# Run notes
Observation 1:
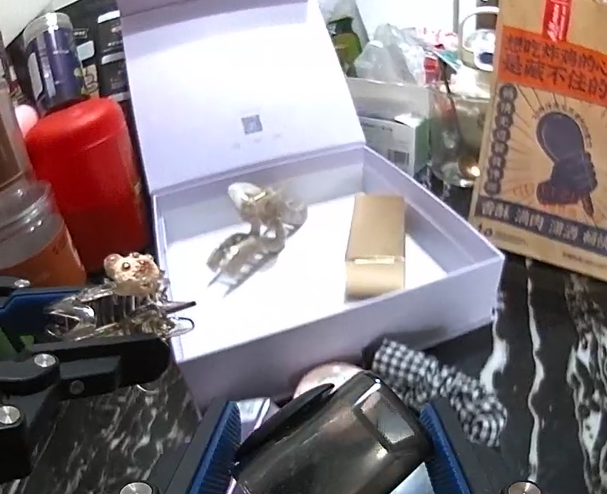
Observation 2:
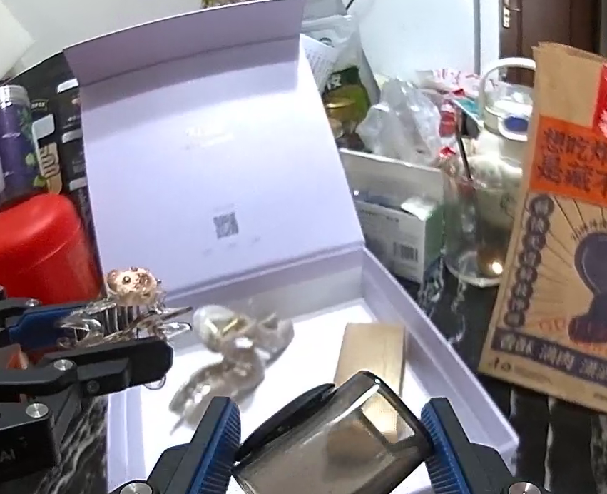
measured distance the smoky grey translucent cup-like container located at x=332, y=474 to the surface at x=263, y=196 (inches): 11.8
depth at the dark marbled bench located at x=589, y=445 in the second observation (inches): 9.3
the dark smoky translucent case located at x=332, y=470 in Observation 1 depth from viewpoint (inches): 3.6
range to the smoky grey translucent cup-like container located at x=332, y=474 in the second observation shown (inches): 3.5
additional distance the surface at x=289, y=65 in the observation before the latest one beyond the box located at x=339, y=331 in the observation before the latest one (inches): 7.4
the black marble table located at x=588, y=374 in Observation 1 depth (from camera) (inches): 10.0
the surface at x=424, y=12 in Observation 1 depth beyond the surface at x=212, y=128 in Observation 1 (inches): 20.6
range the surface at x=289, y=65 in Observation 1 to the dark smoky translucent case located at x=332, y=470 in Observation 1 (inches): 17.0
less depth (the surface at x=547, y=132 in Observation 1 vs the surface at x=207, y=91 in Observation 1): surface at x=547, y=132 in Observation 1
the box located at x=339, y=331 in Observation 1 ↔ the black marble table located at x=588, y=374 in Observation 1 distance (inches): 7.2
